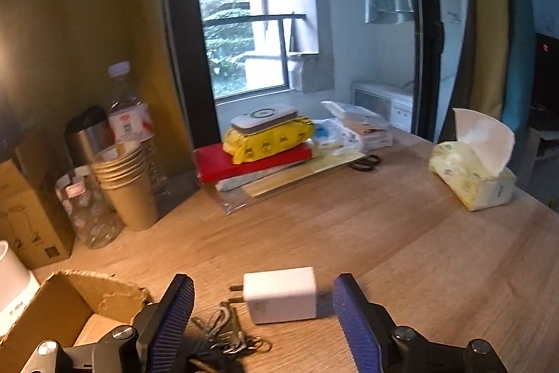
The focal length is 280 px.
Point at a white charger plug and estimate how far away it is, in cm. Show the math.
Location: (281, 295)
Endpoints: (243, 300), (317, 292)
Apparent span = sqrt((317 - 243)**2 + (300 - 292)**2) = 74 px
Actual span ~ 5.6 cm
Distance = focal length * actual span / apparent span = 280 * 5.6 / 74 = 21.2 cm
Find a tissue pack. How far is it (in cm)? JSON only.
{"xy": [474, 176], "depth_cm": 28.5}
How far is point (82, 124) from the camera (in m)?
0.338
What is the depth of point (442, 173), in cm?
34.4
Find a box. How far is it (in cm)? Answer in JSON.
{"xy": [56, 316], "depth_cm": 19.6}
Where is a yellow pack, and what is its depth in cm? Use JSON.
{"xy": [267, 140], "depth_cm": 40.1}
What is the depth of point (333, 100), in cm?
221.5
